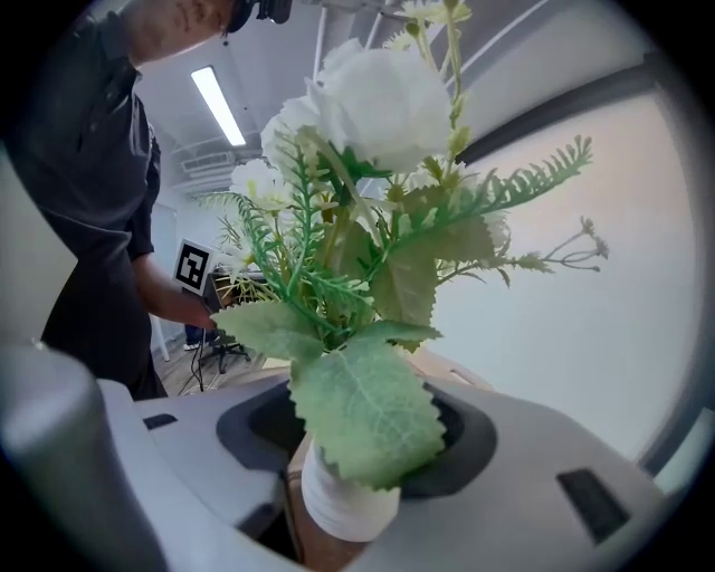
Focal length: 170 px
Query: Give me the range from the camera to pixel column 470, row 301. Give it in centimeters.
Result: Approximately 80.4cm.
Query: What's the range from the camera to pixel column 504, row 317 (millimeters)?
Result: It's about 617mm away.
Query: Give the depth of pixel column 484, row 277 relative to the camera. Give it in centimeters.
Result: Pixel column 484, row 277 sits about 73.0cm away.
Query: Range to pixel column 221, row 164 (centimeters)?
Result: Approximately 187.5cm.
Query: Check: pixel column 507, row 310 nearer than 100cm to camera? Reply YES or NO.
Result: YES
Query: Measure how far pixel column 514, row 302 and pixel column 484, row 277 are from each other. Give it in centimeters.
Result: Close to 19.5cm.
